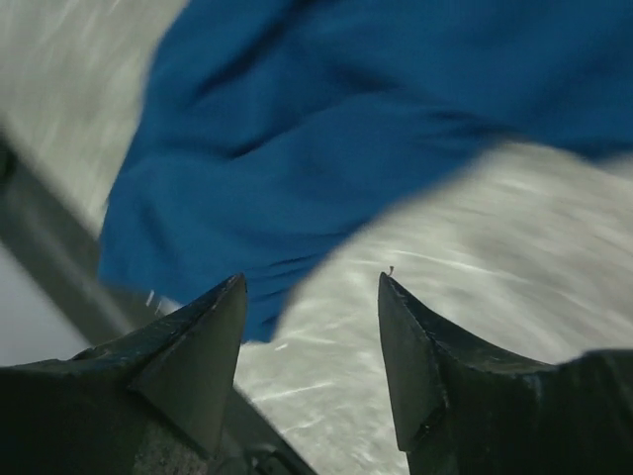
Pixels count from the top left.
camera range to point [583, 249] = 25.7 cm
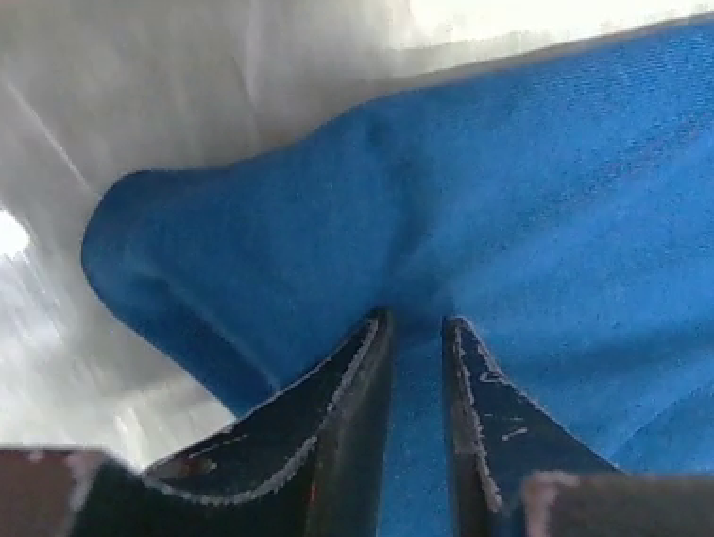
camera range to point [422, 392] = 15.5 cm
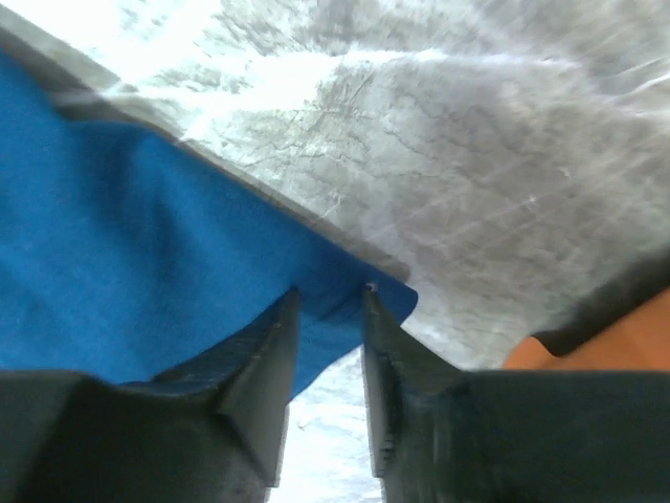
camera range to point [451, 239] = 15.4 cm
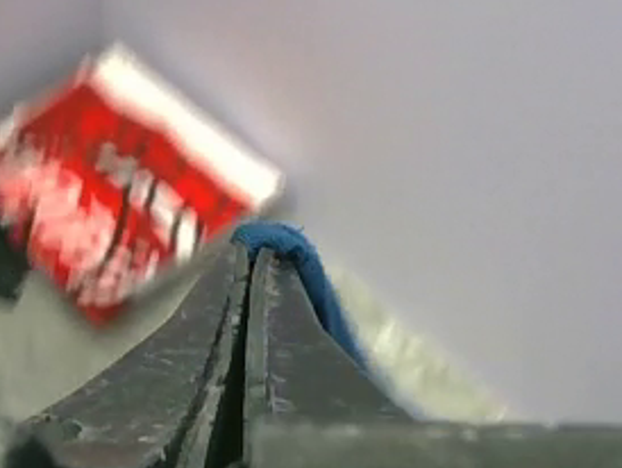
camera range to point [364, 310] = 82.4 cm
